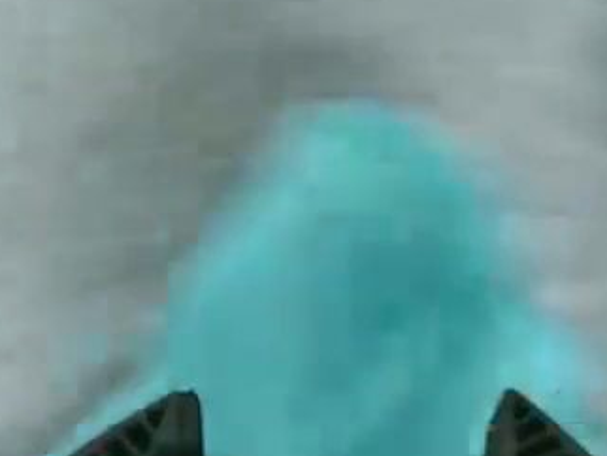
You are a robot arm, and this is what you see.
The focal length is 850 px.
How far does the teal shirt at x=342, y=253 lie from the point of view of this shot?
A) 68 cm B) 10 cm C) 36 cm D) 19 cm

D

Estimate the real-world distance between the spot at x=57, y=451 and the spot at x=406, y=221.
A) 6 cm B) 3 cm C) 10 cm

C

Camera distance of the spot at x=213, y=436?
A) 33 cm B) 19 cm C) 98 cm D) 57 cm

B

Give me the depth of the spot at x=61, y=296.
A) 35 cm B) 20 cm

B

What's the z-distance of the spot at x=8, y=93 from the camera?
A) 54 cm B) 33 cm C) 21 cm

C

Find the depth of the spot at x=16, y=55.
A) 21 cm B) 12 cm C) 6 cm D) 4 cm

A

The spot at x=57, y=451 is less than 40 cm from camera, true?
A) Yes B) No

A

